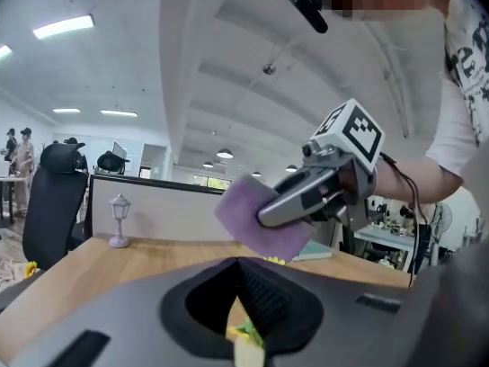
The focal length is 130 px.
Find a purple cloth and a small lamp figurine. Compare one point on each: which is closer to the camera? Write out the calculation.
Purple cloth: pixel (247, 193), depth ≈ 15.9 cm
Small lamp figurine: pixel (120, 205), depth ≈ 38.4 cm
Compare the depths: 15.9 < 38.4
Closer: purple cloth
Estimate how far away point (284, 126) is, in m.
4.392
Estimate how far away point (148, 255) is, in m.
0.401
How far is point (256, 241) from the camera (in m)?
0.155
